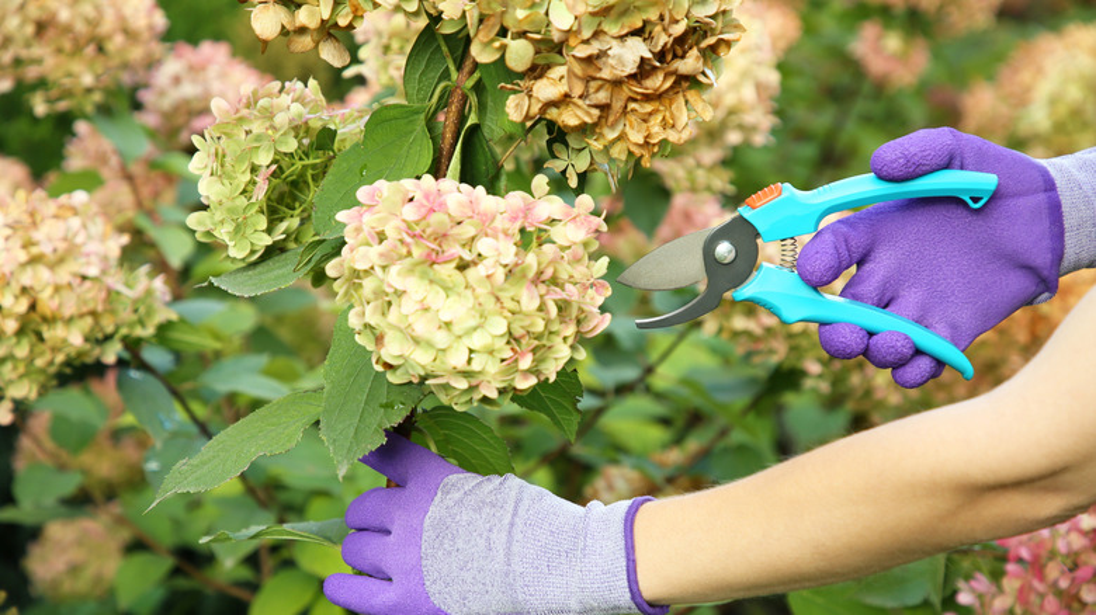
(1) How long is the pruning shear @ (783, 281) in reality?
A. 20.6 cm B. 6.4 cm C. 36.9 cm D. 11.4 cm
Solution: A.
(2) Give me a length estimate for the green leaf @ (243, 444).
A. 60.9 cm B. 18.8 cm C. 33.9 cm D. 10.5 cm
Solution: D.
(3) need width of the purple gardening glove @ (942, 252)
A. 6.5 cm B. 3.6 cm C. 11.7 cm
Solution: C.
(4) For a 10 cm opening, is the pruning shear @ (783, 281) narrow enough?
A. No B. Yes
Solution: B.
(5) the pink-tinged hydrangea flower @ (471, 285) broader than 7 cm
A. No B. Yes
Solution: B.
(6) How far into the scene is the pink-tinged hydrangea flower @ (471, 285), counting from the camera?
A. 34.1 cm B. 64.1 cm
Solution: B.
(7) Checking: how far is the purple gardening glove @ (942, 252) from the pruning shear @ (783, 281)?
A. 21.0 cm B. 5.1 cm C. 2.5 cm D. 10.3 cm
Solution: D.
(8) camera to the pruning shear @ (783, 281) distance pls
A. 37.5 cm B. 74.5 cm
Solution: B.
